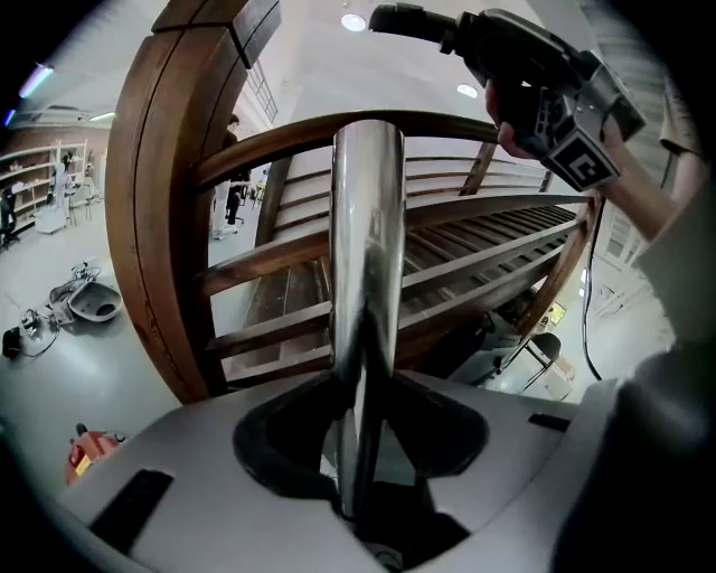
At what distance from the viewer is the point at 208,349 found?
375 mm

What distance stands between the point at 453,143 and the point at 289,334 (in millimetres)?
2414

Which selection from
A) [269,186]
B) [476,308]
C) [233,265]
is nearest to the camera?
[233,265]

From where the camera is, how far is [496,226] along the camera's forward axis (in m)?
1.394

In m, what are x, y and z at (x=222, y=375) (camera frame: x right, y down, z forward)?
(-0.532, 0.343, 0.516)

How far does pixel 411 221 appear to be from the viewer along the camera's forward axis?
321mm

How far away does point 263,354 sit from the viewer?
771 mm

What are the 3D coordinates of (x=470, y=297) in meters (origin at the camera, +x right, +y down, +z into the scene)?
(0.540, 0.041, 0.720)

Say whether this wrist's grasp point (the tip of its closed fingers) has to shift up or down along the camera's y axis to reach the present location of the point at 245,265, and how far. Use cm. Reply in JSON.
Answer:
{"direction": "up", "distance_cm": 9.7}

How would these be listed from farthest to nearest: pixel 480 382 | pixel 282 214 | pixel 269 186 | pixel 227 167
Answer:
pixel 282 214
pixel 269 186
pixel 480 382
pixel 227 167

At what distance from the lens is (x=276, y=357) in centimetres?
77.4

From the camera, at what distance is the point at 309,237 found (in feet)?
0.977

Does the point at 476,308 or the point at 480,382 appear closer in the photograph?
the point at 476,308

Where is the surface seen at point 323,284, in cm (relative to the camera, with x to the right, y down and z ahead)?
(-24.8, -2.7, 123.6)

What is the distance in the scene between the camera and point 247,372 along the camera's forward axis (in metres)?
0.623

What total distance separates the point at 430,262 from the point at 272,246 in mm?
1035

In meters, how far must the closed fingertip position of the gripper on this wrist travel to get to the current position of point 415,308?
0.802

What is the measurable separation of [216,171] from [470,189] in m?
2.455

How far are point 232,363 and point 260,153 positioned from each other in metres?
0.862

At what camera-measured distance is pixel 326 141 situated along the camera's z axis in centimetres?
20.8

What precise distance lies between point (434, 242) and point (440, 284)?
1046 mm

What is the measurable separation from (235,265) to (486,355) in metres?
1.223

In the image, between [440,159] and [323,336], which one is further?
[440,159]

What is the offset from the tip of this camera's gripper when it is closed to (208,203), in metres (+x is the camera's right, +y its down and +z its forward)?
(-0.303, -0.223, 0.140)

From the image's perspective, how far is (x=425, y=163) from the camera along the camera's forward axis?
1486 mm

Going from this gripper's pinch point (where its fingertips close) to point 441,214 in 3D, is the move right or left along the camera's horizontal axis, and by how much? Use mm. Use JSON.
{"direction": "right", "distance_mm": 175}

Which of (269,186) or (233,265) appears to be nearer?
(233,265)
